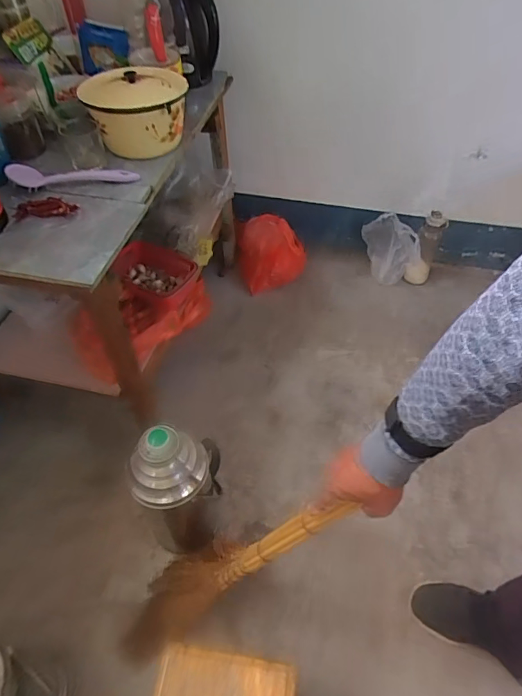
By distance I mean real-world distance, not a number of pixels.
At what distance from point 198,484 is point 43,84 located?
803 millimetres

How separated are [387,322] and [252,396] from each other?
62.9 cm

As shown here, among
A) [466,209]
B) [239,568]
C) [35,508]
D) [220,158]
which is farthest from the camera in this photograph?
[466,209]

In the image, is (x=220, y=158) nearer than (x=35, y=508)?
No

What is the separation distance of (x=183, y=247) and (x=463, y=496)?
92.9 cm

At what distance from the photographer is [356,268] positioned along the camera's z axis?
1.557 metres

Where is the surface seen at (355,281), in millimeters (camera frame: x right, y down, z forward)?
(317, -225, 1520)

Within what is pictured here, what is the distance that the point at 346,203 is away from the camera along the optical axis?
152.6 cm

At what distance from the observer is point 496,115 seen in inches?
45.18

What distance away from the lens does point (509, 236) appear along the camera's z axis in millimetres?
1505

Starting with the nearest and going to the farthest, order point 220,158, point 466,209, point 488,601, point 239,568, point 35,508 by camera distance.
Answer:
point 239,568
point 488,601
point 35,508
point 220,158
point 466,209

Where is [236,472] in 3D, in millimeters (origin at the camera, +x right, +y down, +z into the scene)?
(-62, 310, 1126)

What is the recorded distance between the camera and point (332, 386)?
4.190ft

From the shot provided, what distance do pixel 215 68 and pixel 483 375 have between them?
3.881 feet

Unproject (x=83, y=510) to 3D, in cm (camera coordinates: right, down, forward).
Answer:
(-41.6, 38.1, 106.0)

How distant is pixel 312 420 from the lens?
120.2 cm

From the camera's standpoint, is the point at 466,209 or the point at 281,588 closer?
the point at 281,588

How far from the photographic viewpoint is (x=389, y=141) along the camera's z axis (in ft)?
3.992

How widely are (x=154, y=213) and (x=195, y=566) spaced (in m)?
0.891

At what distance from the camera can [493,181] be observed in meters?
1.369

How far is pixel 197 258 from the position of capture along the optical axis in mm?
1212

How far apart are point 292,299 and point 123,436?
72.2cm

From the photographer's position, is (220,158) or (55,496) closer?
(55,496)
